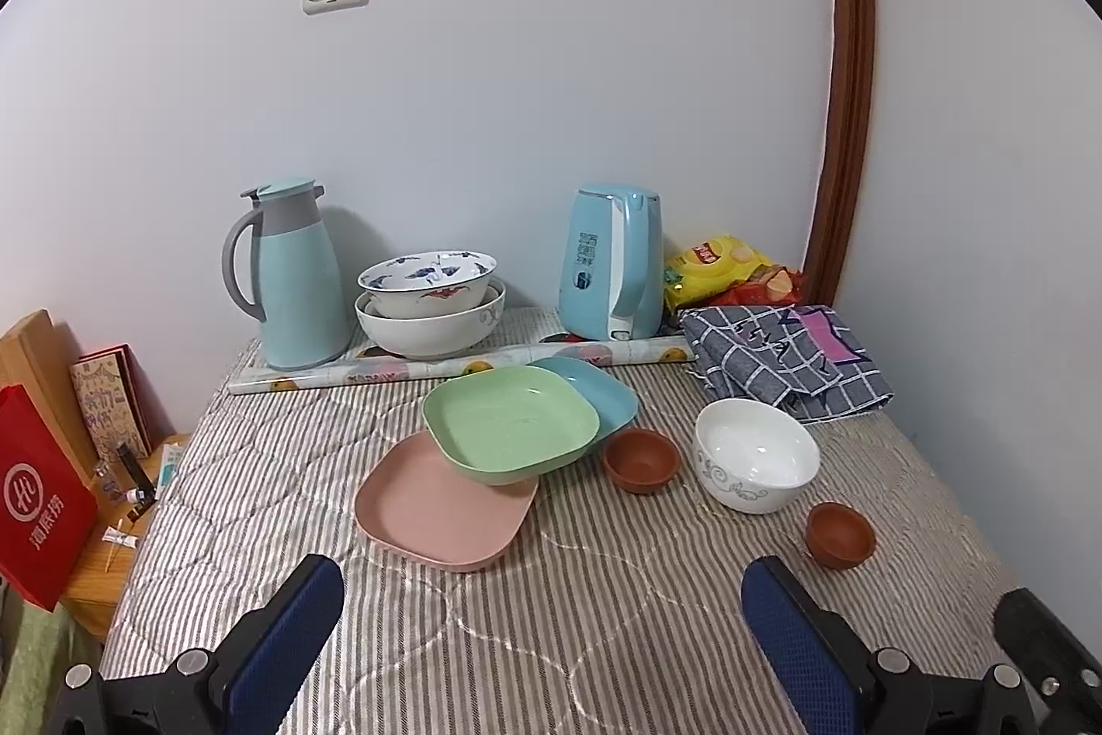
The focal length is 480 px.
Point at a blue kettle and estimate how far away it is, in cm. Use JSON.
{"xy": [614, 256], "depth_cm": 55.0}
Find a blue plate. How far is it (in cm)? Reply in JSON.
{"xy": [614, 400], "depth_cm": 50.5}
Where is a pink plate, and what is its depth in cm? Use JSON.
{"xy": [416, 505], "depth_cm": 40.0}
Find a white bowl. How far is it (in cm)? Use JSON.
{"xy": [756, 456], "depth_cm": 43.3}
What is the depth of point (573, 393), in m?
0.442
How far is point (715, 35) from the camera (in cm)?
50.5
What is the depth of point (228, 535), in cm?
36.1
